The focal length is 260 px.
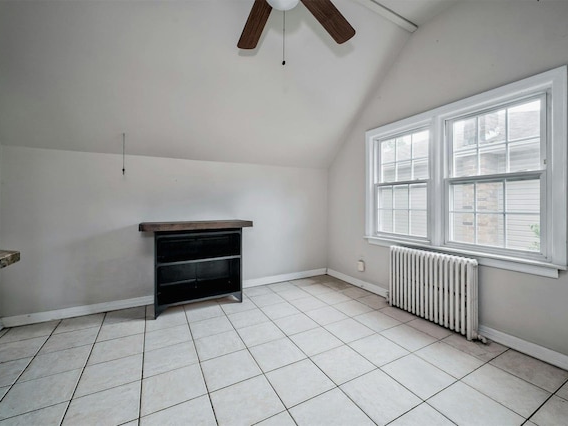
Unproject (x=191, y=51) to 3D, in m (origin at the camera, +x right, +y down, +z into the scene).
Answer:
(-0.84, -1.48, 2.44)

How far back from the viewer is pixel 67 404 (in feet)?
5.39

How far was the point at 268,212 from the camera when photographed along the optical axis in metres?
3.93

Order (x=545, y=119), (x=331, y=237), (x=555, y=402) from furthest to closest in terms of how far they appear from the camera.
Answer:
(x=331, y=237), (x=545, y=119), (x=555, y=402)

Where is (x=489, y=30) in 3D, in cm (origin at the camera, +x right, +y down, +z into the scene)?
(178, -158, 217)

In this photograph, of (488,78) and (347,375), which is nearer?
(347,375)

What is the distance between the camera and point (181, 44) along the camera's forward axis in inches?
93.4

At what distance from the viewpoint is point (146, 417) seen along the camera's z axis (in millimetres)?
1520

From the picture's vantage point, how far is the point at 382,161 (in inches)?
133

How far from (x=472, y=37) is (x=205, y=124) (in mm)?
2798

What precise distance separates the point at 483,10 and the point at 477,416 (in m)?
3.10

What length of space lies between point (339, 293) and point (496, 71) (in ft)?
9.26

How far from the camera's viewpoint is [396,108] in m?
3.05

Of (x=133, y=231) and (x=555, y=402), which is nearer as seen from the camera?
(x=555, y=402)

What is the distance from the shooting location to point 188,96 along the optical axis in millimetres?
2778

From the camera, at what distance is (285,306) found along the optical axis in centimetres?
306

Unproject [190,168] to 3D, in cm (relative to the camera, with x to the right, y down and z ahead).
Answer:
(-119, -57, 343)

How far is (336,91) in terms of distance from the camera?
3.14 meters

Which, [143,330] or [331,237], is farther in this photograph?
[331,237]

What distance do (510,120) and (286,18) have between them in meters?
2.15

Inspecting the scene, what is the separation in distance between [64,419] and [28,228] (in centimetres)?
207

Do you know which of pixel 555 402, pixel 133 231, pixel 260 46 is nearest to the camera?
pixel 555 402

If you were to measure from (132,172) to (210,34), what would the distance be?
5.78 ft
